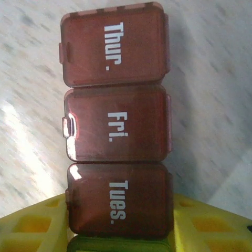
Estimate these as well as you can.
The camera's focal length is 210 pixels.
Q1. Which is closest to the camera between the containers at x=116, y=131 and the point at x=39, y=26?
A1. the containers at x=116, y=131

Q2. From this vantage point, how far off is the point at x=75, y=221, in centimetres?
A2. around 7.5 centimetres

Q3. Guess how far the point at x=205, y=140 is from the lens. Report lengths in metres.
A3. around 0.099 metres

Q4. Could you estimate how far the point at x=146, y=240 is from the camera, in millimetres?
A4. around 72 millimetres

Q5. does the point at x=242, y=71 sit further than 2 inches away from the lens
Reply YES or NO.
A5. YES

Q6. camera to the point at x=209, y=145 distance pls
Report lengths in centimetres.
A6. around 9.9 centimetres

